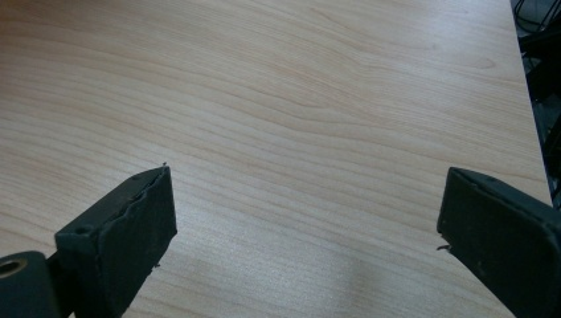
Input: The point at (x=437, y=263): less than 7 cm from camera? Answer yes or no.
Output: no
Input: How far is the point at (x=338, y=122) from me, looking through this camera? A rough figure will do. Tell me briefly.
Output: Roughly 17 cm.
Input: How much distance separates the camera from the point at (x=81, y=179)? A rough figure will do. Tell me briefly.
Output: Approximately 14 cm.
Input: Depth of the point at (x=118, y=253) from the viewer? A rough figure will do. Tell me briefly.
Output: Somewhere near 7 cm.
